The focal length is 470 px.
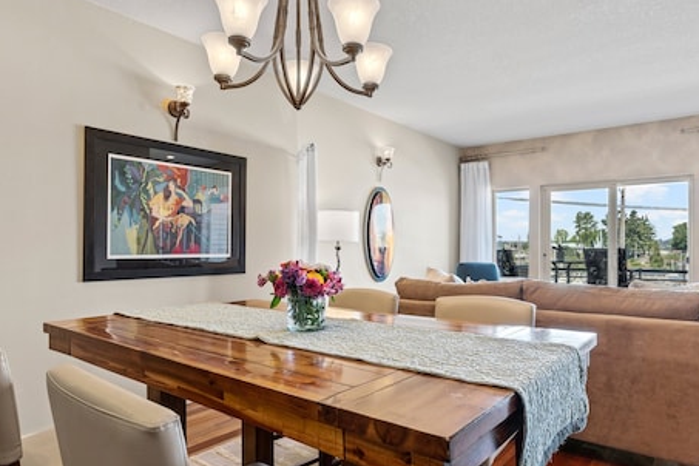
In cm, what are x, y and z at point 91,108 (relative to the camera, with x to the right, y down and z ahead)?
(-147, -71, 278)

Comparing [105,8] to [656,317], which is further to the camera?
[105,8]

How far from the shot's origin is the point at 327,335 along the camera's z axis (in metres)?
1.63

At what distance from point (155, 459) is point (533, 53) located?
3.55 meters

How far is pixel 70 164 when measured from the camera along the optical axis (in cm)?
269

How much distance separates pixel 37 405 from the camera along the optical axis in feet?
8.49

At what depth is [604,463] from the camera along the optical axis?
2.38 m

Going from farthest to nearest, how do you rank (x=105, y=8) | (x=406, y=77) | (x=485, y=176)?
(x=485, y=176) > (x=406, y=77) > (x=105, y=8)

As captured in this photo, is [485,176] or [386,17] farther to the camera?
[485,176]

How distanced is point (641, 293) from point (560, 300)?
380 mm

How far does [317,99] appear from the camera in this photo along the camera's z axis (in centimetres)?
431

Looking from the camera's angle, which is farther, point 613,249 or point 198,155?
point 613,249

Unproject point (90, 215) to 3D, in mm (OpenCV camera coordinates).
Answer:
(-1460, -98, 2735)

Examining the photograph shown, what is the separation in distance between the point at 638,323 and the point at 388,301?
121 cm

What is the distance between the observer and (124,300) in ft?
9.55

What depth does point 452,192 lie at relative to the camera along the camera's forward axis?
21.4ft

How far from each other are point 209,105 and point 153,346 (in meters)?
2.27

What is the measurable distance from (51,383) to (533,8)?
2956 mm

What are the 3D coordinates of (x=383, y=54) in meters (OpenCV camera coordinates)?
(0.15, -0.77, 2.05)

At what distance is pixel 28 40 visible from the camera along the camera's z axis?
2.56 meters

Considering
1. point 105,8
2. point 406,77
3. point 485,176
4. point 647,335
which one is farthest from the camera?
point 485,176

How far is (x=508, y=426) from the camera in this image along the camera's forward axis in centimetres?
102

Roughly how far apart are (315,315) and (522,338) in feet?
2.35
